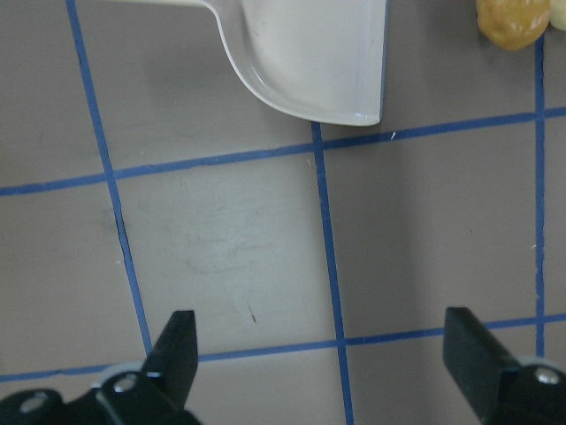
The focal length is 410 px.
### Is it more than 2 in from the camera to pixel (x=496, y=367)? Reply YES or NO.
YES

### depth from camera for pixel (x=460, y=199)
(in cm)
46 cm

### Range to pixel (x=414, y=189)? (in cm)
46 cm

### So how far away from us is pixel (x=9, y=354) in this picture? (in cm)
52 cm

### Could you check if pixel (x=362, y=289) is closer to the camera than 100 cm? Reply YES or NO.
YES

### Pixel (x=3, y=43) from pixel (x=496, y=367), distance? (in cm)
54 cm

